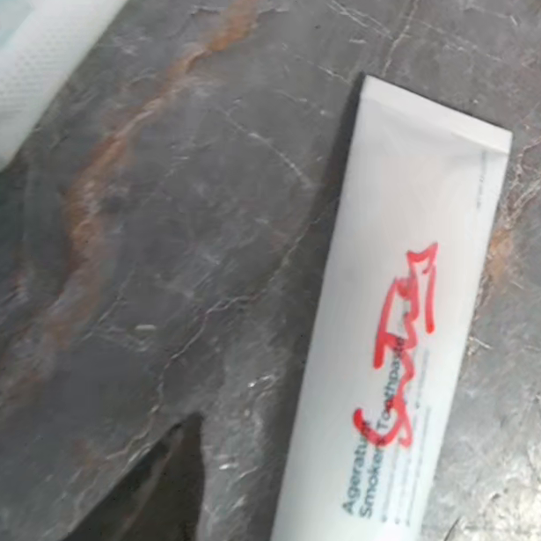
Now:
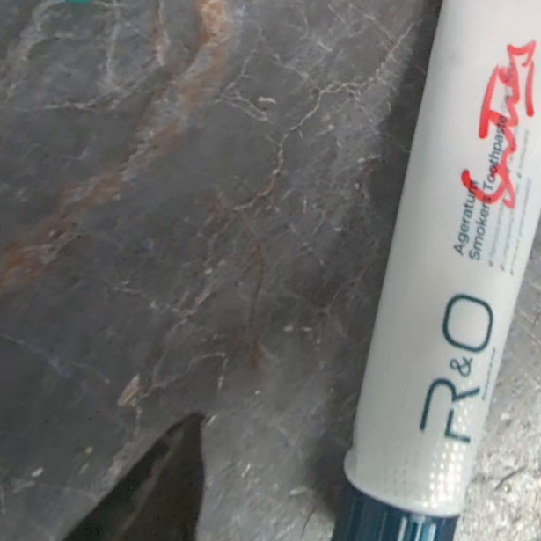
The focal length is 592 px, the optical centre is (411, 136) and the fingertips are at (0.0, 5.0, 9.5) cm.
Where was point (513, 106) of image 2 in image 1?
[411, 324]
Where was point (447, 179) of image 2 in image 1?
[338, 422]
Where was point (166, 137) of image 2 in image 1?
[27, 385]
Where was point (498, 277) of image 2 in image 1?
[392, 533]
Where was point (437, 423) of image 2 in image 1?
out of view
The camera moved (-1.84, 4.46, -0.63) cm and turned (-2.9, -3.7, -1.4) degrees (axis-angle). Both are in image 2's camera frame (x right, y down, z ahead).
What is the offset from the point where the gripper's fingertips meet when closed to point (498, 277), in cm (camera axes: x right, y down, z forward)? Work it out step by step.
In image 1: (392, 533)
Lens distortion: small
Corrected for the turn = (392, 533) rotated by (2.9, 3.7, 1.4) degrees = (421, 491)
Disparity in y = 491 - 277 = 214 px
Pixels from centre = 491 - 136 = 355 px
Depth = (focal length · move down - pixels from centre · move ahead) / disparity = (592 · 4.46 - 355 · (-0.63)) / 214 = (2640.32 - (-223.65)) / 214 = 2863.97 / 214 = 13.4 cm
Right of the camera ≈ 2.0 cm
Down from the camera ≈ 3.0 cm
Offset = (right, down, depth) - fingertips = (2.0, 3.0, 13.4) - (0.0, 5.0, 9.5) = (2.0, -2.0, 3.9) cm
Between the fingers? no
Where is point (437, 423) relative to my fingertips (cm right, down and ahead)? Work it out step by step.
In image 1: out of view, so can't triangulate
Estimated depth ≈ 12.9 cm
Right of the camera ≈ 0.6 cm
Down from the camera ≈ 5.9 cm
Offset = (right, down, depth) - fingertips = (0.6, 5.9, 12.9) - (0.0, 5.0, 9.5) = (0.6, 0.9, 3.4) cm
Between the fingers? no
